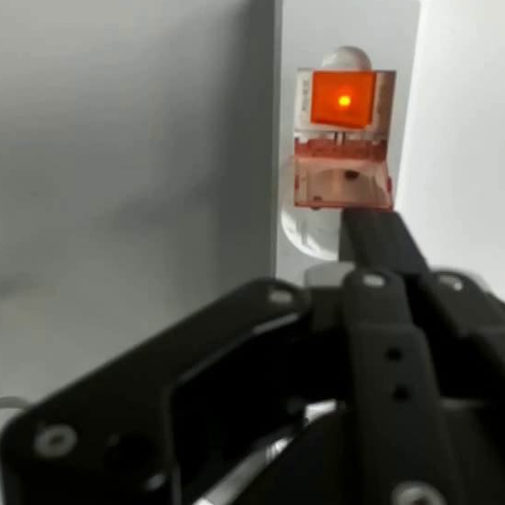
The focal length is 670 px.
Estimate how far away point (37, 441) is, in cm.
8.4
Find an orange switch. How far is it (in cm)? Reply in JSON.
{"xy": [341, 88], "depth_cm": 22.7}
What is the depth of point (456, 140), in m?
0.275
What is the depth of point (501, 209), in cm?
29.1
